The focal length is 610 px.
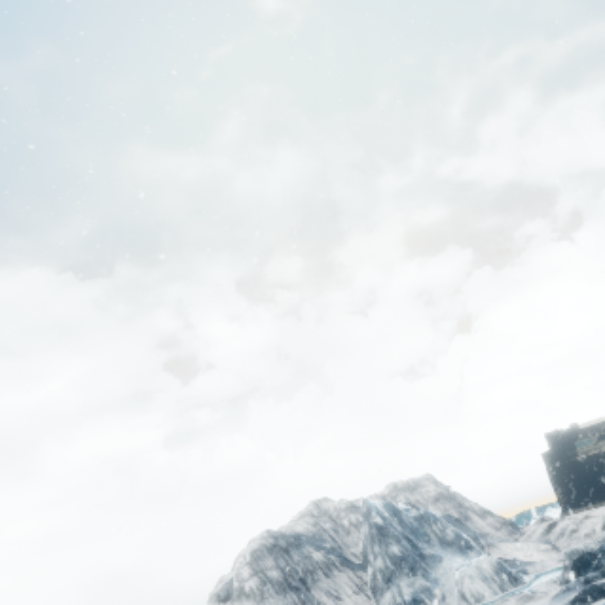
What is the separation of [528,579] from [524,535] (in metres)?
9.23

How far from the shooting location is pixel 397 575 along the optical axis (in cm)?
3078

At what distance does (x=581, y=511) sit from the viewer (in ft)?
125

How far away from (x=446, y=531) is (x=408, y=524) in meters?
2.07

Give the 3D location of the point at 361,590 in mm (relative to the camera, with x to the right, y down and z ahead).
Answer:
(3156, 13381, 31240)

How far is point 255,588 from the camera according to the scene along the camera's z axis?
2904cm

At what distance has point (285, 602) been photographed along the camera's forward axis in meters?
29.1

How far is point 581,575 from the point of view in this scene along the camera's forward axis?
23.8 m

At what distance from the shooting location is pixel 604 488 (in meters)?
37.8

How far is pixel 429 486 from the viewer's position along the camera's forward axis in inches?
1558

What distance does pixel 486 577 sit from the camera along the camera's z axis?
1092 inches

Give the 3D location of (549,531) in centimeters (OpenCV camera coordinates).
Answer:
(1426, 1269, 3533)

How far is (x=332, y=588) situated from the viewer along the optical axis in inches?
1224

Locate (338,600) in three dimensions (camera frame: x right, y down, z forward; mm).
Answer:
(2019, 13399, 30484)
